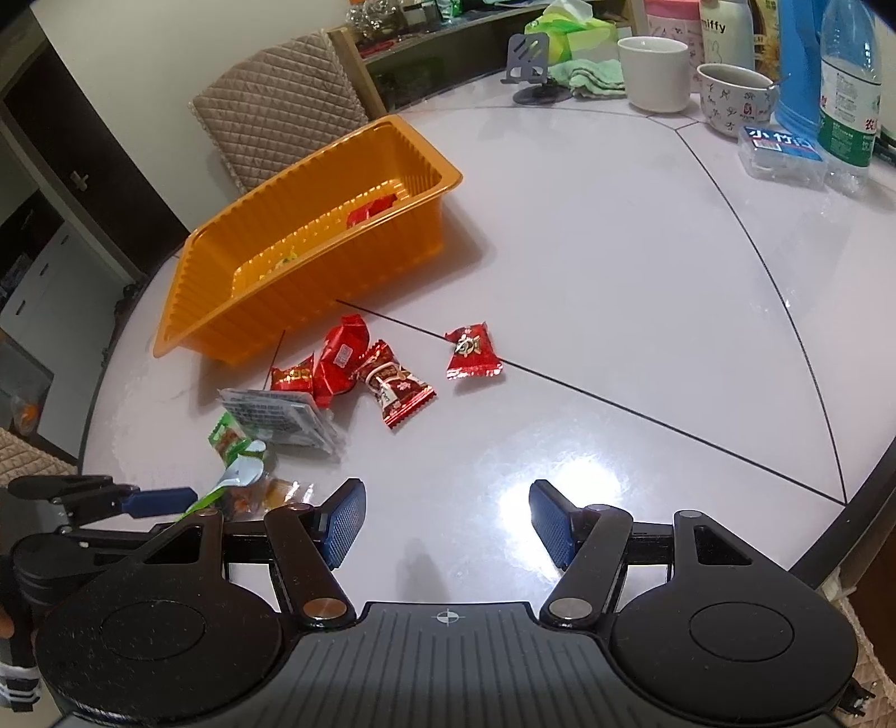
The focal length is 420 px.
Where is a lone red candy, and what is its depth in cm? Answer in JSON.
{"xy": [474, 351], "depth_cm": 24.2}
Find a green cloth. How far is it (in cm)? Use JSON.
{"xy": [594, 76], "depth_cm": 40.0}
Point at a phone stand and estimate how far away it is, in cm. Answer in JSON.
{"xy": [530, 70], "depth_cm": 41.2}
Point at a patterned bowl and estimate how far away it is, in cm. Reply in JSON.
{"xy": [734, 96], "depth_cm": 25.7}
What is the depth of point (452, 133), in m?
0.461
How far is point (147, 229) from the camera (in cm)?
232.6
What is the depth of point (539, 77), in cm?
41.0
